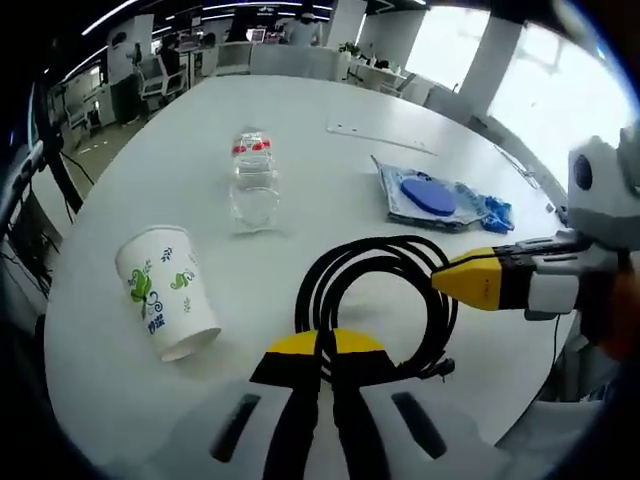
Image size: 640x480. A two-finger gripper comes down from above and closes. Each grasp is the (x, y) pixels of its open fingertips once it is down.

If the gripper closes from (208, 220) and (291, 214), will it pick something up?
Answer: No

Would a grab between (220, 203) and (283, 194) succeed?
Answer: No

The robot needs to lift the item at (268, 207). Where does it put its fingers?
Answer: [[224, 165], [278, 162]]

